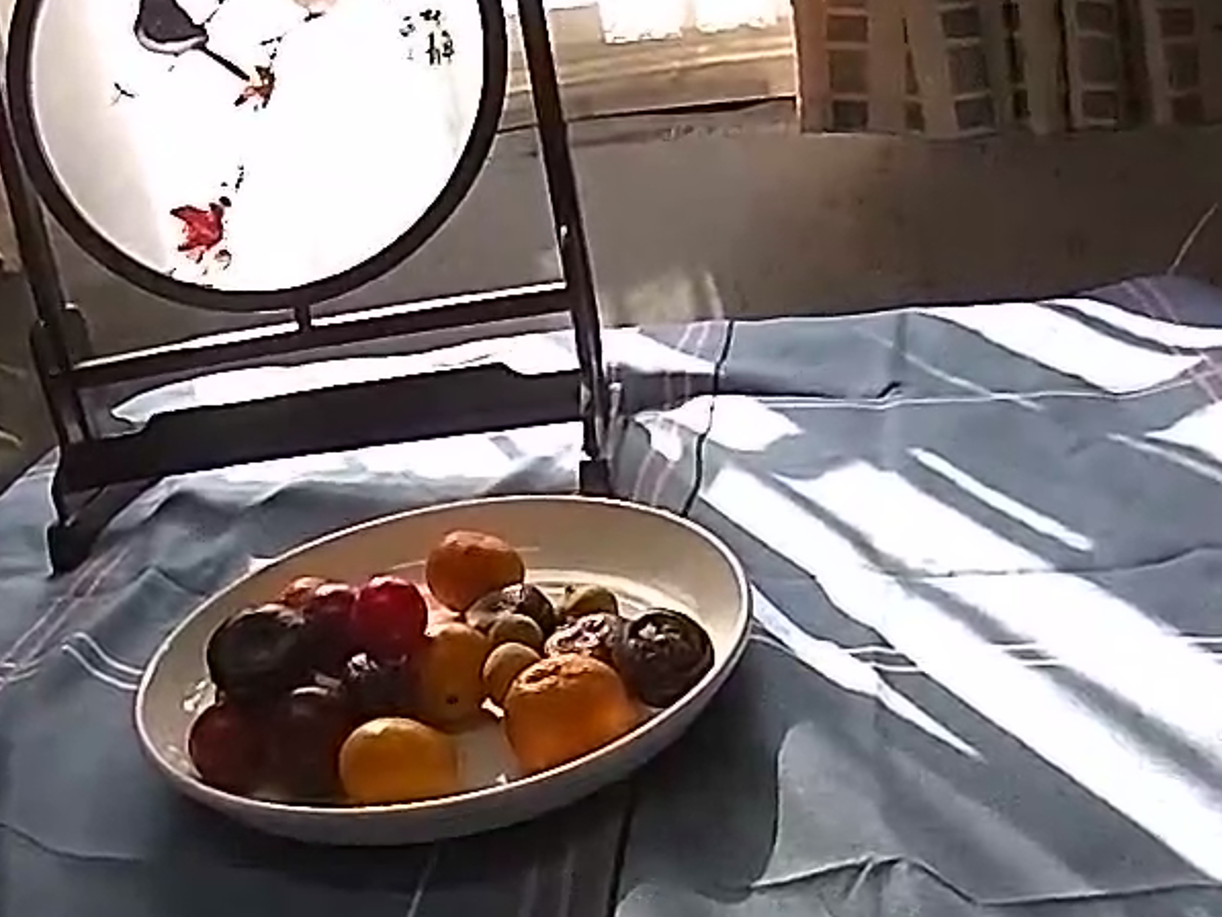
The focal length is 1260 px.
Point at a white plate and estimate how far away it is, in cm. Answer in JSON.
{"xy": [639, 553], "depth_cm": 57.9}
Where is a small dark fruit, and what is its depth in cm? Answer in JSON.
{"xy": [230, 748], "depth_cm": 47.4}
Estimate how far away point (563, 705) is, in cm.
44.6
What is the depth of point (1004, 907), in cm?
35.8
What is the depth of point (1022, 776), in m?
0.419
